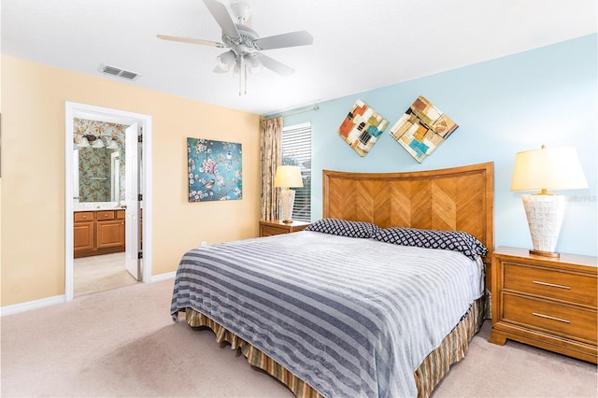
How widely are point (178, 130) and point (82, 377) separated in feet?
10.3

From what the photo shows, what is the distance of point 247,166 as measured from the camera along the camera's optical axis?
5.00 m

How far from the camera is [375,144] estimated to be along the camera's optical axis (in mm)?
3797

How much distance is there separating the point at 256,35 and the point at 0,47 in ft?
8.54

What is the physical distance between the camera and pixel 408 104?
3.49 m

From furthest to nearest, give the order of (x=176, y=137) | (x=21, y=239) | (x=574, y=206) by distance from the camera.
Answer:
1. (x=176, y=137)
2. (x=21, y=239)
3. (x=574, y=206)

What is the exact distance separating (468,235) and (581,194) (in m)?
0.92

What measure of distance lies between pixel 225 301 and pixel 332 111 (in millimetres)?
3121

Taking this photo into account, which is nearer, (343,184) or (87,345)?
(87,345)

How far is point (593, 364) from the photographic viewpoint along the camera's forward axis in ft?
6.81

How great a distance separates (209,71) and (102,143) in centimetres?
413

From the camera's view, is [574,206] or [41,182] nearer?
[574,206]

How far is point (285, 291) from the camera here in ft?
5.64

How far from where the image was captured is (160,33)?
247 cm

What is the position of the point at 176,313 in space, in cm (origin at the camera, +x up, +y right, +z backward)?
(-104, -111, -265)

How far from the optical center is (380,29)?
239 cm

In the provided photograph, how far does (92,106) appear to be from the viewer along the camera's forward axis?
3426mm

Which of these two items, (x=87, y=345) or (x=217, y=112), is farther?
(x=217, y=112)

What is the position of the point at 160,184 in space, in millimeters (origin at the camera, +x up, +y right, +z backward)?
(199, -1910, -4035)

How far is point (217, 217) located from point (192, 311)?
89.6 inches

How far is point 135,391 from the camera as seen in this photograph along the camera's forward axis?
1.77m

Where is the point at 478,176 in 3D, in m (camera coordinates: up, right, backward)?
(0.23, 1.81, -2.94)

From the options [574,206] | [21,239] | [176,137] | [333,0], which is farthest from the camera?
[176,137]
